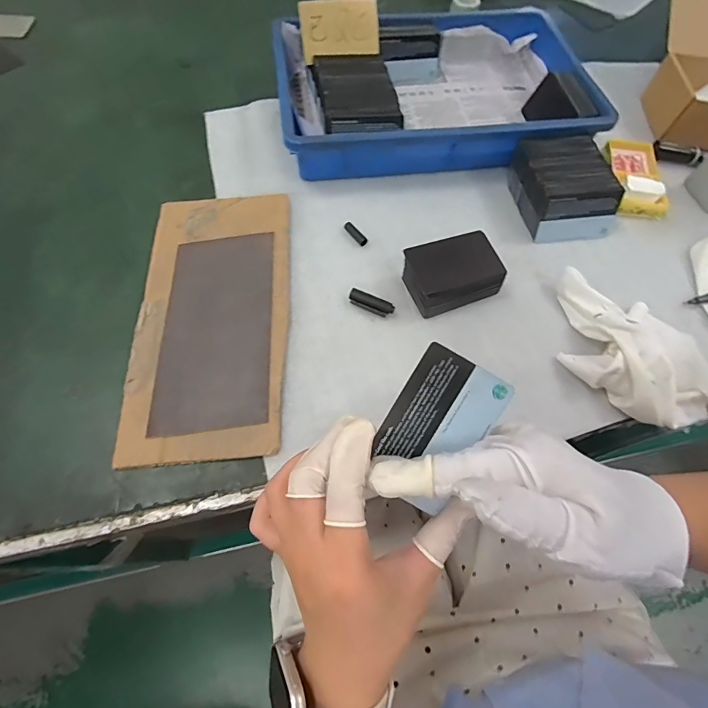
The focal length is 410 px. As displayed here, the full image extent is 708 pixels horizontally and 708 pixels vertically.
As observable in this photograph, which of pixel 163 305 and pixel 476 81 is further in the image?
pixel 476 81

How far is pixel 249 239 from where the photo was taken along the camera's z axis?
421mm

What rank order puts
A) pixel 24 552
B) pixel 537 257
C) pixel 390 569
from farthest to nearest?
pixel 537 257
pixel 24 552
pixel 390 569

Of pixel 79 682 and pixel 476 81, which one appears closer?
pixel 476 81

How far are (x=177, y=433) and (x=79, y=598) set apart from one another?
2.820 feet

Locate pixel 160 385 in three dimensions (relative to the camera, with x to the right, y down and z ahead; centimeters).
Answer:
(-16.5, 2.6, 35.7)

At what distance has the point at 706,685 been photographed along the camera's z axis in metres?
0.23

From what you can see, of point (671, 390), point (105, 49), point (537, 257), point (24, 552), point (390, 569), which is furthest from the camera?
point (105, 49)

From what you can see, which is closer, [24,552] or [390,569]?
[390,569]

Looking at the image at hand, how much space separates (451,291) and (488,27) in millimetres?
425

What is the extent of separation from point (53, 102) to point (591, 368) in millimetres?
669

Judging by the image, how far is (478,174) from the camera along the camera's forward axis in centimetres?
47.5

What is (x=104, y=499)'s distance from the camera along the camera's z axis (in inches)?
12.69

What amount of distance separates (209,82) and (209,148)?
12.8cm

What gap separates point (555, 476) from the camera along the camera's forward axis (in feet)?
0.62

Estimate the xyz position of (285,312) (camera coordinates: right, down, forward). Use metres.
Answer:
(-0.064, -0.040, 0.389)

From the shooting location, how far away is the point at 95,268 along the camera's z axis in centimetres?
41.9

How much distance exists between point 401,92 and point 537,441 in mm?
523

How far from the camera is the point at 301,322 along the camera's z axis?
1.276 feet

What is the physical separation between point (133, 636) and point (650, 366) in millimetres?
1079

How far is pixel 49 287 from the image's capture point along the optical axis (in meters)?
0.41

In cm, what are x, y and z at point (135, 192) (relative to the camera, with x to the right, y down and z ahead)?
(-23.8, -17.7, 44.5)

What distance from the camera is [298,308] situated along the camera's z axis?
394 mm
